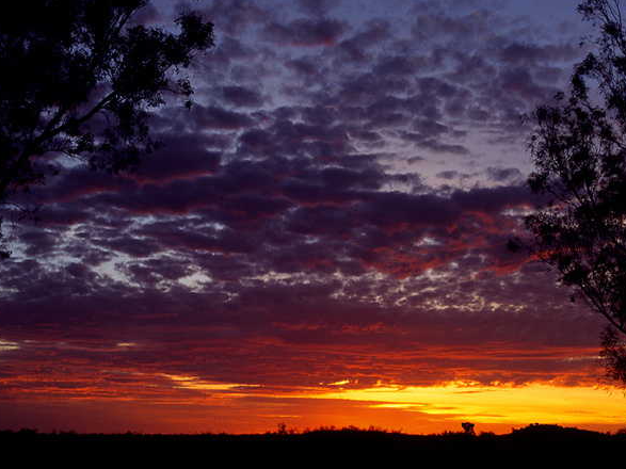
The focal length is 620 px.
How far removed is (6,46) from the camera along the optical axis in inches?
779

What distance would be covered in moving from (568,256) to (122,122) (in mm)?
19025

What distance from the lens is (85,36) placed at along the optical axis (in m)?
21.0

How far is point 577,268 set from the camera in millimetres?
26201

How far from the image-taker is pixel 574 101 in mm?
27517

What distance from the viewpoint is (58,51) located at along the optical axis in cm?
2046

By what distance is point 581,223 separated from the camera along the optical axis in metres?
26.5

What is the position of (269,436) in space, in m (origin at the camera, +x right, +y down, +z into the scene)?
(-1.55, 7.15, 22.06)

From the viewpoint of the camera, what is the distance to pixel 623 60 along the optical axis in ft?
85.1

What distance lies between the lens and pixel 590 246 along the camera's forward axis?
26115 millimetres

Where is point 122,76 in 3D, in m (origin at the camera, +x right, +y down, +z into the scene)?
(-6.55, -5.43, 20.95)

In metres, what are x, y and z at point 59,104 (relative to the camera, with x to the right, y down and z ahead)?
(-8.22, -4.20, 19.79)

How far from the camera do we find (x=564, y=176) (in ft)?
88.4
